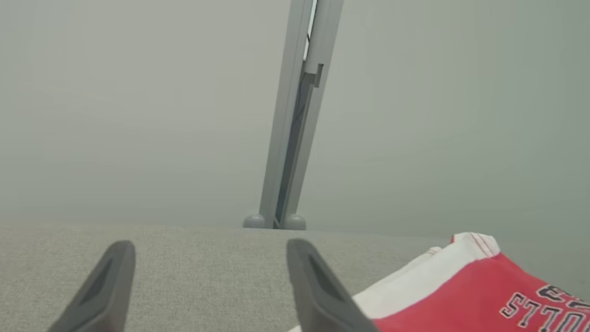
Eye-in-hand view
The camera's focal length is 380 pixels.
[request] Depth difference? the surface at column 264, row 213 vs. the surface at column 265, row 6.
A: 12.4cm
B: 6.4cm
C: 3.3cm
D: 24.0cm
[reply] A
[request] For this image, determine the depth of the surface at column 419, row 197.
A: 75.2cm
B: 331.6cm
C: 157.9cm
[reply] A
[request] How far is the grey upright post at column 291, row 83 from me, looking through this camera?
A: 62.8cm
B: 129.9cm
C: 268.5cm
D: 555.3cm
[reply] A
